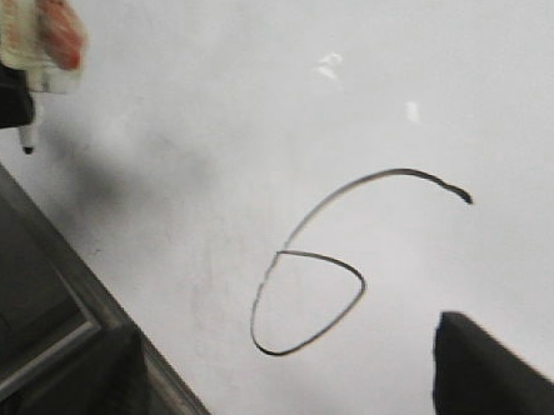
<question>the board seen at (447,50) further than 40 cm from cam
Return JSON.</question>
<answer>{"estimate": false}</answer>
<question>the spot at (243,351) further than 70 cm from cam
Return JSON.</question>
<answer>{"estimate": false}</answer>
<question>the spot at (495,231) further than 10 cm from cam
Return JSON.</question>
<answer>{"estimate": true}</answer>
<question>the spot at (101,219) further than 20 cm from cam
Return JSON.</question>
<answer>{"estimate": true}</answer>
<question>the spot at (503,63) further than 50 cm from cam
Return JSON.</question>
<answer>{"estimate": false}</answer>
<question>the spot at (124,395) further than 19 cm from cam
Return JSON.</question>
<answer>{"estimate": false}</answer>
